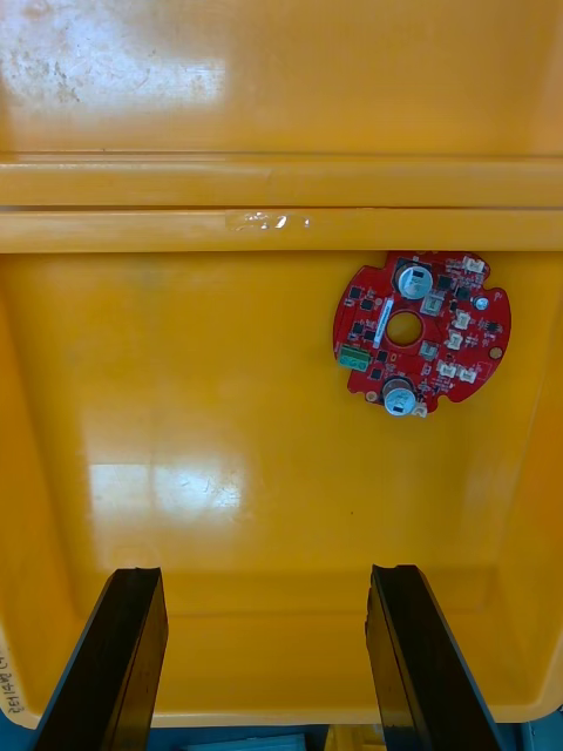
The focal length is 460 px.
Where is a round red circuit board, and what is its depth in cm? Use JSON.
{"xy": [413, 332], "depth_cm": 24.9}
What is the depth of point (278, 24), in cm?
20.0
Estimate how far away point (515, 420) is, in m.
0.278
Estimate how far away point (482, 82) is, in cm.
21.0
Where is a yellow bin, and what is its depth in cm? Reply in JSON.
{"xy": [176, 469], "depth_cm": 28.9}
